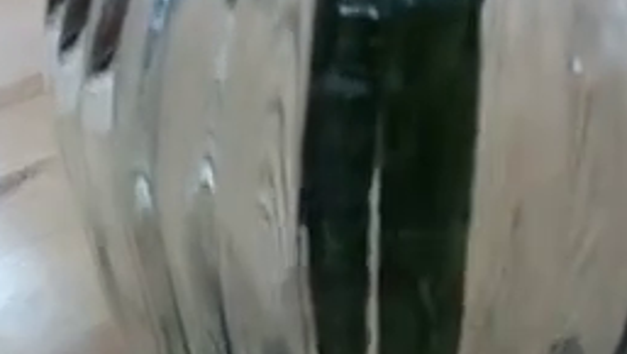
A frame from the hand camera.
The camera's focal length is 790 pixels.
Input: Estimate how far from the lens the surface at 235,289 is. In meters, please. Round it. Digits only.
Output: 0.07
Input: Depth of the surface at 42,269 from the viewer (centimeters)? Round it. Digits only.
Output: 17
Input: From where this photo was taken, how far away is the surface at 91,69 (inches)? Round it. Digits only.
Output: 3
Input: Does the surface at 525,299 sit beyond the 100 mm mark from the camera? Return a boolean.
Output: False
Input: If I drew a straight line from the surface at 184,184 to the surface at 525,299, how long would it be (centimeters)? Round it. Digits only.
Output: 3
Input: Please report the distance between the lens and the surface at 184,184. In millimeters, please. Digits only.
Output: 66
